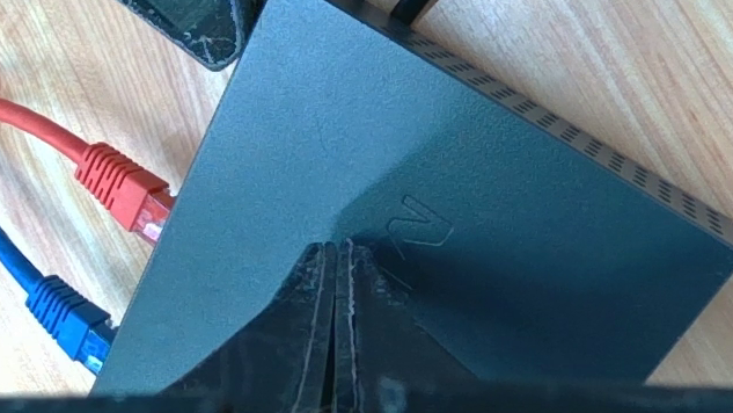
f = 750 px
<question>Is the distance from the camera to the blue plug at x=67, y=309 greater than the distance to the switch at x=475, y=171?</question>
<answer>yes</answer>
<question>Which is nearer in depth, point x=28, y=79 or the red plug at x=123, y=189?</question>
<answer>the red plug at x=123, y=189</answer>
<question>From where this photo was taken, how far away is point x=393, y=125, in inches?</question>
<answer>5.6 in</answer>
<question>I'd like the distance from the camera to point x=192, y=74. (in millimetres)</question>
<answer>196 mm</answer>
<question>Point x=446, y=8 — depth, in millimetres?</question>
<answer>165 mm</answer>
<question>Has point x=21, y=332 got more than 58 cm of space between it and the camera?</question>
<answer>no</answer>
